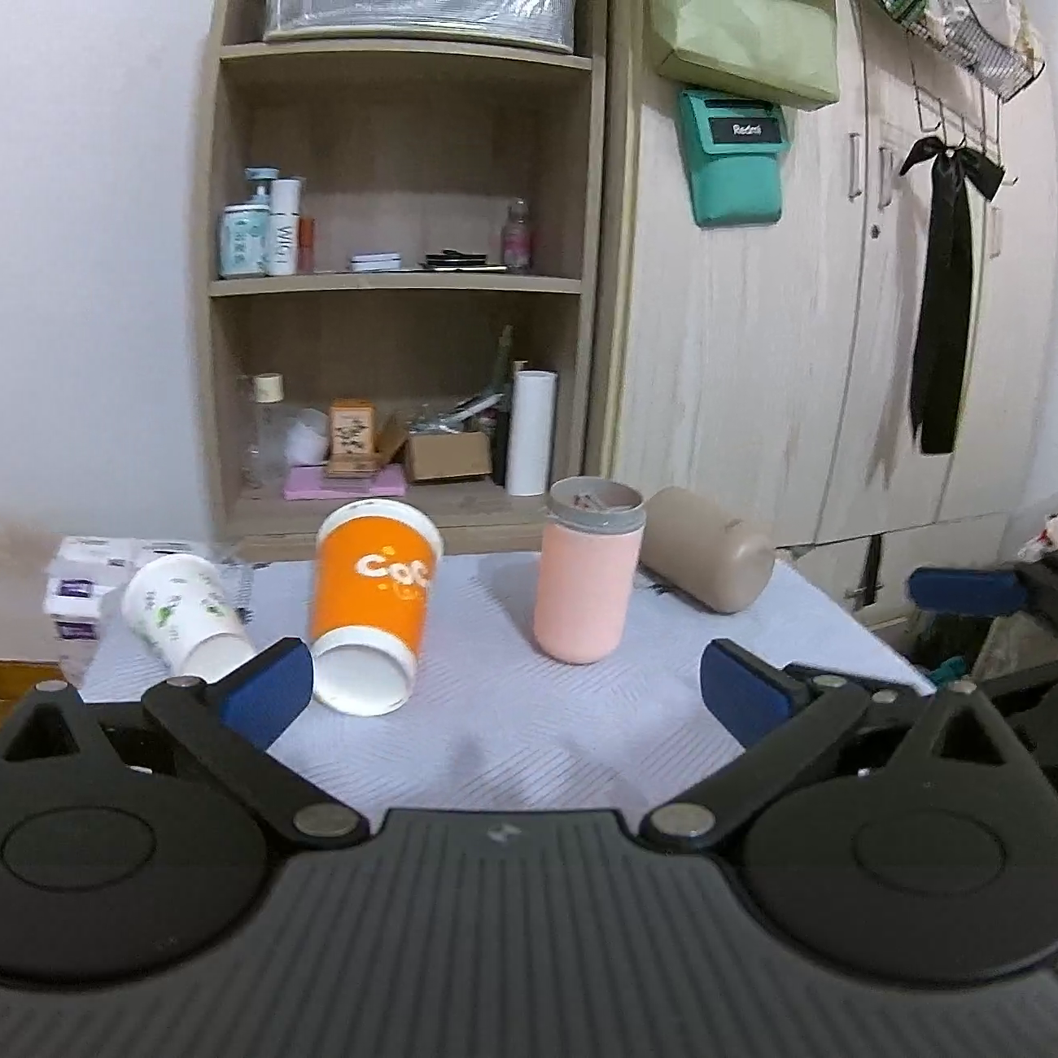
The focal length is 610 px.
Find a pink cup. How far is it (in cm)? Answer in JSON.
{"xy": [587, 570], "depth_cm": 36.2}
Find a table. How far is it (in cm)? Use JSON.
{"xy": [574, 733], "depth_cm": 33.4}
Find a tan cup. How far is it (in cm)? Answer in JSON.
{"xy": [709, 550], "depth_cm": 44.5}
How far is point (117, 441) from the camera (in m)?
0.97
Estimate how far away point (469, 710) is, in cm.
34.9
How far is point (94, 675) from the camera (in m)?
0.33
